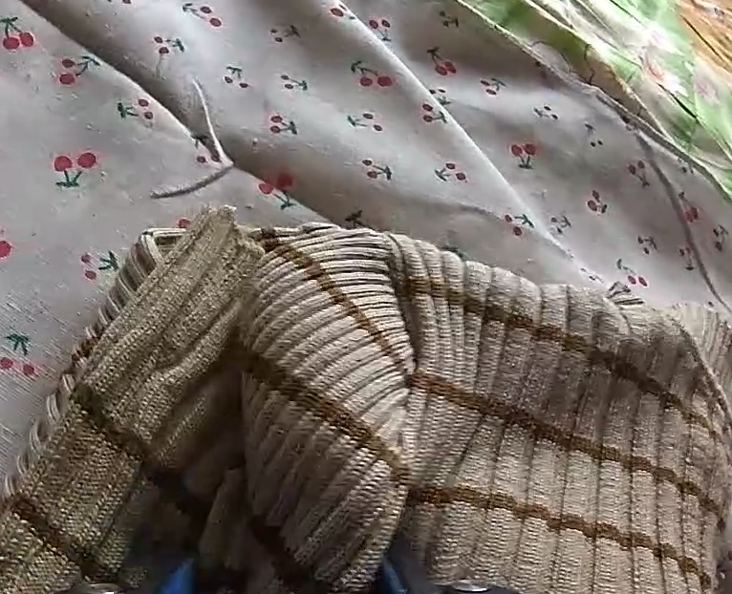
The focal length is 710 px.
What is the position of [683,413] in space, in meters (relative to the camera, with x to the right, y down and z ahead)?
(0.086, 0.029, 0.177)

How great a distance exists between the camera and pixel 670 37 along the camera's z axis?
541mm

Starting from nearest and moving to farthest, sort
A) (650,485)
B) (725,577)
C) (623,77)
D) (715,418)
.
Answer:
1. (650,485)
2. (715,418)
3. (725,577)
4. (623,77)

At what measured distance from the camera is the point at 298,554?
0.124m

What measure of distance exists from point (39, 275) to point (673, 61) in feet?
1.564

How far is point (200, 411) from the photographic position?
163mm

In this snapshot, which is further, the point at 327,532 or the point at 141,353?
the point at 141,353

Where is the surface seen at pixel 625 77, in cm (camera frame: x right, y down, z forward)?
(16.3, -14.0, 41.2)

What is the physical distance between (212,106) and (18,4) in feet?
0.300

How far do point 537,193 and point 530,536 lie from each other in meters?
0.219

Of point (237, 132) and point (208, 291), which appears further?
point (237, 132)

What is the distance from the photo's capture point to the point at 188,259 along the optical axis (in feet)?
0.606

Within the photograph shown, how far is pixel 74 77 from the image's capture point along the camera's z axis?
243 mm

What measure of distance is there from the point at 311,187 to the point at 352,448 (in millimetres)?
153

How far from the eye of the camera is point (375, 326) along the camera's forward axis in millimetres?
148

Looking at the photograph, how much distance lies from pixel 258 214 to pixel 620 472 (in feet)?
0.499

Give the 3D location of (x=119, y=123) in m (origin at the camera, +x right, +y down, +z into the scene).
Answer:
(-0.087, -0.064, 0.242)

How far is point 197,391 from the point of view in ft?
0.542

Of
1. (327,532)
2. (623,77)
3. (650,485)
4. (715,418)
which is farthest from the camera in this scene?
(623,77)

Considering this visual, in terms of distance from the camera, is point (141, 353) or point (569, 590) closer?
point (569, 590)

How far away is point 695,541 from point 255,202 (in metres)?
0.182

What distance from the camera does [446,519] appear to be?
0.454ft

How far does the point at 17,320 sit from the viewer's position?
0.191 meters
